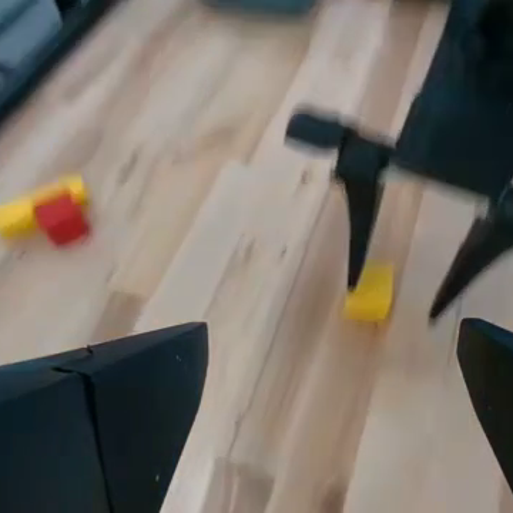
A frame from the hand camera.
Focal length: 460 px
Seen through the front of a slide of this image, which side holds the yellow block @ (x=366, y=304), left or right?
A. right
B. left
A. right
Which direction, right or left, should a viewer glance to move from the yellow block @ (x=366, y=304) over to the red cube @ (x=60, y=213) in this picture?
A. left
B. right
A. left
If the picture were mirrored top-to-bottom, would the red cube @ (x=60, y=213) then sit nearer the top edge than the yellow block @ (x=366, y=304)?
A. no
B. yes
A. no
